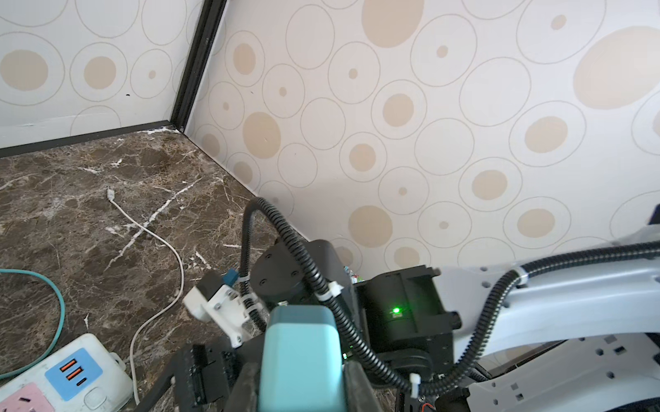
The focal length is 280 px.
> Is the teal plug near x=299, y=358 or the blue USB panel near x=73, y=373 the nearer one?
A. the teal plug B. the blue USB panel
A
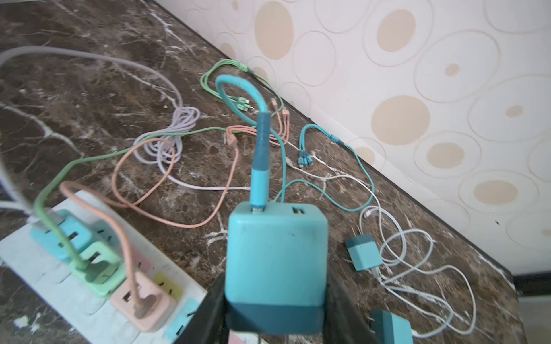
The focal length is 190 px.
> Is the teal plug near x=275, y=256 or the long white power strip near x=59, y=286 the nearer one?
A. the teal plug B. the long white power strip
A
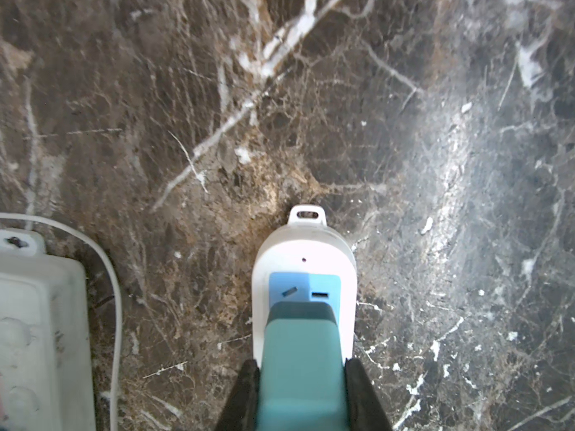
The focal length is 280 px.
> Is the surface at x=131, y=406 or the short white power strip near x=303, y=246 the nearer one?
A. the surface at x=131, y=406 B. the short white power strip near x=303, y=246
B
